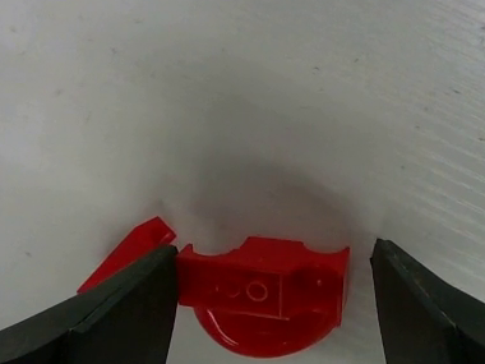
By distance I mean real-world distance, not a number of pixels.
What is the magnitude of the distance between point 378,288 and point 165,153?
78mm

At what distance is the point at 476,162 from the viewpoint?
136mm

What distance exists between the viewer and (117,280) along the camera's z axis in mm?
116

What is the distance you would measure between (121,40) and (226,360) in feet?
0.359

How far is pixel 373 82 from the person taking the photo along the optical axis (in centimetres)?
14.1

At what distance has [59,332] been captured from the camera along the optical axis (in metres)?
0.086

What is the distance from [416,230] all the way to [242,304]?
0.055m

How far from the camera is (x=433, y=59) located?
135 mm

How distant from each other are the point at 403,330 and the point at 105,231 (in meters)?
0.107

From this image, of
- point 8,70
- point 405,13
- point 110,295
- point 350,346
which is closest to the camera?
point 110,295

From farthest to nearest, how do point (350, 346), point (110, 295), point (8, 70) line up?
1. point (8, 70)
2. point (350, 346)
3. point (110, 295)

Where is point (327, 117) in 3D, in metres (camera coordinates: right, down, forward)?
(0.025, -0.019, 0.146)

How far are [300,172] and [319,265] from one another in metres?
0.030

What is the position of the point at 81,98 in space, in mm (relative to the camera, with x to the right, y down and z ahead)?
(-52, -27, 170)

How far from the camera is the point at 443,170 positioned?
13.9 cm

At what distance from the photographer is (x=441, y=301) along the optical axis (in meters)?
0.092

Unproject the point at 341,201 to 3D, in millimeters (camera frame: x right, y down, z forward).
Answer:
(30, 6, 149)

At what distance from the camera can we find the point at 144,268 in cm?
12.5

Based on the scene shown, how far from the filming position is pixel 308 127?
149mm

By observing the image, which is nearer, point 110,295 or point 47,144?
point 110,295

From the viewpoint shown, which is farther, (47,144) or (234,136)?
(47,144)

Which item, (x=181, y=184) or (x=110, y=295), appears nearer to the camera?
(x=110, y=295)
